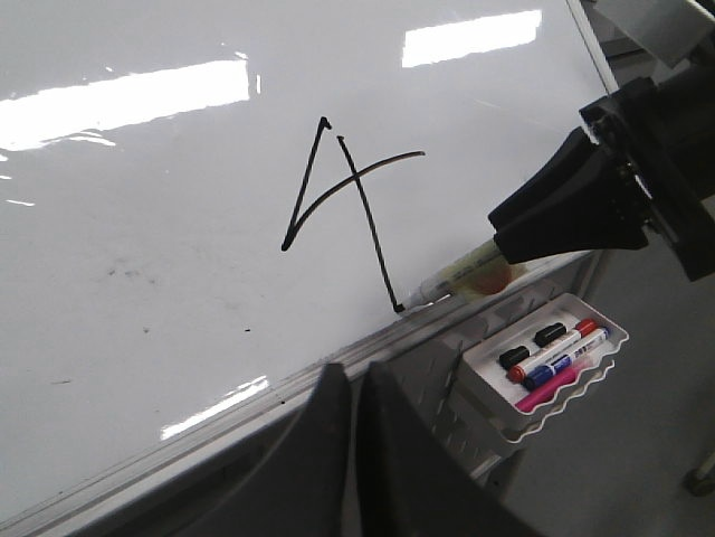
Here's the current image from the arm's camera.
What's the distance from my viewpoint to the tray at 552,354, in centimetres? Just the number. 59.0
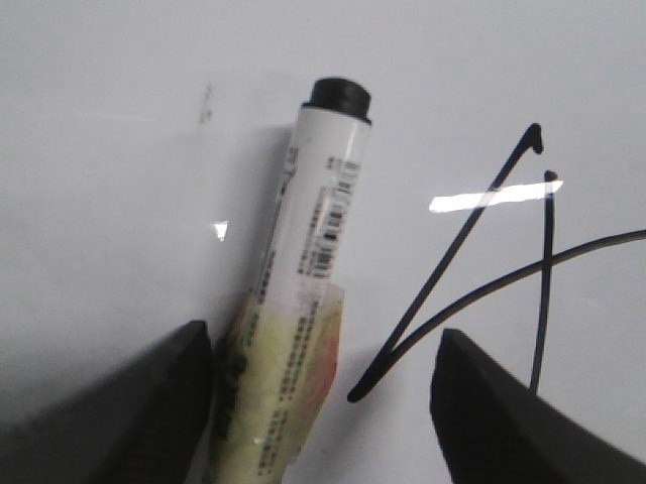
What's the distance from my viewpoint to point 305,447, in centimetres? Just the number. 12.8
